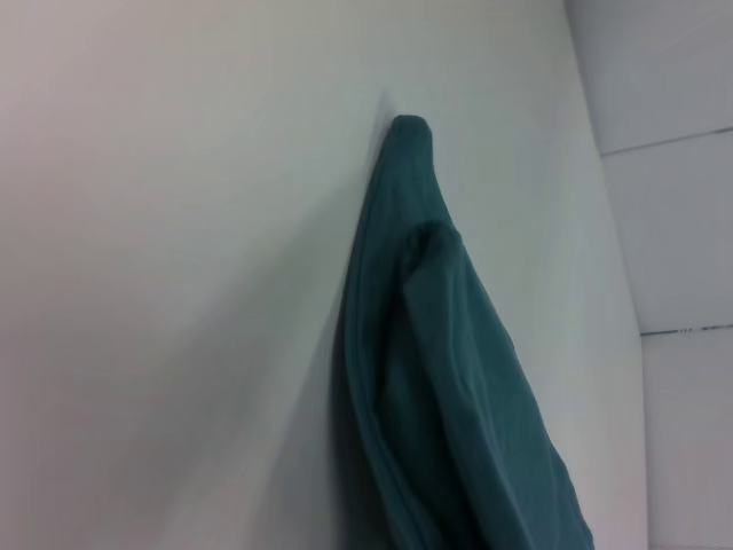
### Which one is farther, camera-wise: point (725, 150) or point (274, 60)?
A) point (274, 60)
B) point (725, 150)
B

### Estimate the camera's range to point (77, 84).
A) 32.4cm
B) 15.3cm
B

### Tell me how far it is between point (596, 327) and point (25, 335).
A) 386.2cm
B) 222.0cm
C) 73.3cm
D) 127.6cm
C

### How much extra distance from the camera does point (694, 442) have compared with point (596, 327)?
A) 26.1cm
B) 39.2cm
A

